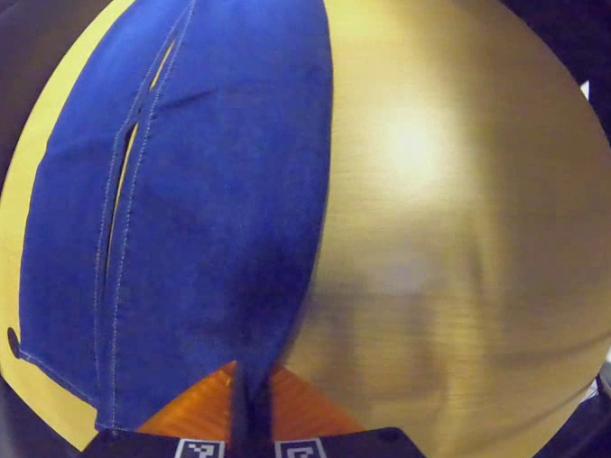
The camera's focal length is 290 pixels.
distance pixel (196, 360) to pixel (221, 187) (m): 0.119
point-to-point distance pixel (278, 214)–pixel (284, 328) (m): 0.070
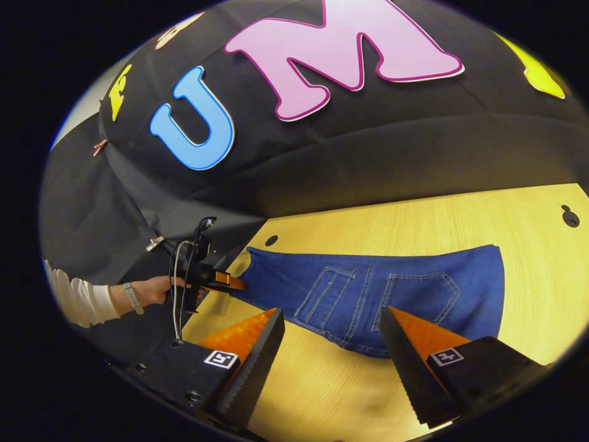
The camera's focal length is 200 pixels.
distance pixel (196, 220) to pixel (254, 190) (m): 0.378
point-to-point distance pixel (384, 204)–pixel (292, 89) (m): 0.384
